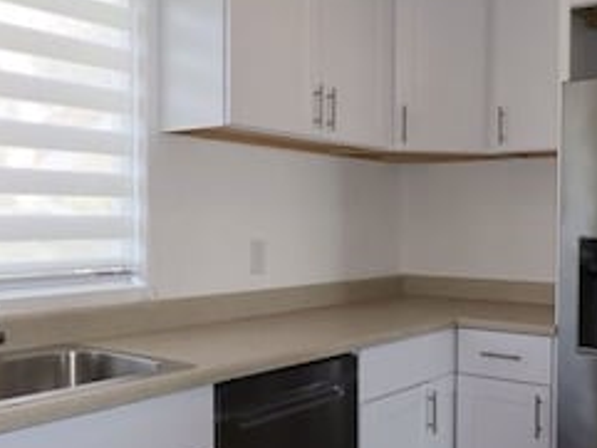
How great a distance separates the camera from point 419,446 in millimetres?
2515

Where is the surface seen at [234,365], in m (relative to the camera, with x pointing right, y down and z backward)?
(-0.16, 0.36, -1.82)

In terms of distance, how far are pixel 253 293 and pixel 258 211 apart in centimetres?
31

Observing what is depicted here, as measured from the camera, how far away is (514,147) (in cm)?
287

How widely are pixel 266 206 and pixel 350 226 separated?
0.53 metres

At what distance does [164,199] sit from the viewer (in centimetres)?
245

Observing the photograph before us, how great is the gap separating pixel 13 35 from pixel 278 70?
78 centimetres

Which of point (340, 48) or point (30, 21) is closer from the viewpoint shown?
point (30, 21)

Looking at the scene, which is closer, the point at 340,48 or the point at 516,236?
the point at 340,48

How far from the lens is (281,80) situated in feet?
7.86

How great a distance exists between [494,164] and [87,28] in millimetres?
1827

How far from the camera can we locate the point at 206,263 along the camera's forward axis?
258 cm

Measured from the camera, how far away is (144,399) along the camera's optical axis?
5.37 ft

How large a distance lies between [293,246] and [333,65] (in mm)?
750

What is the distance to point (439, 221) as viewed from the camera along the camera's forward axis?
3386 mm

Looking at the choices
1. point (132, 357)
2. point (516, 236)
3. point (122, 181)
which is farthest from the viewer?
point (516, 236)

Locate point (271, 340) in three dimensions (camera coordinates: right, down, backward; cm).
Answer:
(-8, 36, -218)

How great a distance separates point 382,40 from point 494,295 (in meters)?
1.22

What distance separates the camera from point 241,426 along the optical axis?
6.07 ft

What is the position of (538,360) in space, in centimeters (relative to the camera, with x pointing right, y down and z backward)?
(85, 48, -247)

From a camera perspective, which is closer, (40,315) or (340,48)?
(40,315)

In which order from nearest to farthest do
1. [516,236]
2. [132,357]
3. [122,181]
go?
[132,357] → [122,181] → [516,236]

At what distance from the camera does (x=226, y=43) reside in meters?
2.24
